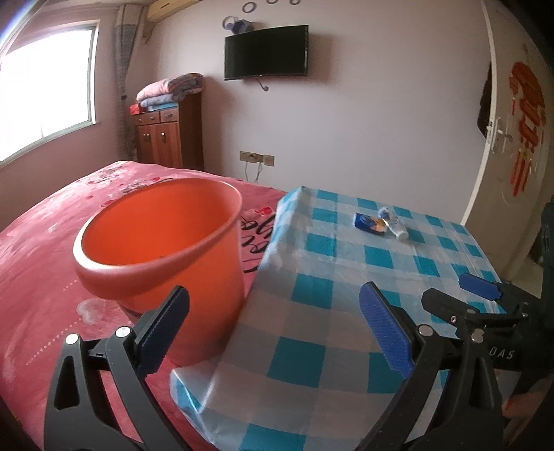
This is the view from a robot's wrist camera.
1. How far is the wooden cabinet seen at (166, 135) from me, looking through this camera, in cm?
173.0 centimeters
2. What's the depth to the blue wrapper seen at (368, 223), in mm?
433 millimeters
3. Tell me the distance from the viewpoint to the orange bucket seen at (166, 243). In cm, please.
32.9 centimeters
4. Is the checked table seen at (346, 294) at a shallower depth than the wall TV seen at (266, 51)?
Yes
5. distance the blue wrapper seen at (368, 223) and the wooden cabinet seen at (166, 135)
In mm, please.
2003 millimeters
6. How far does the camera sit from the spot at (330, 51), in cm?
108.1 centimeters
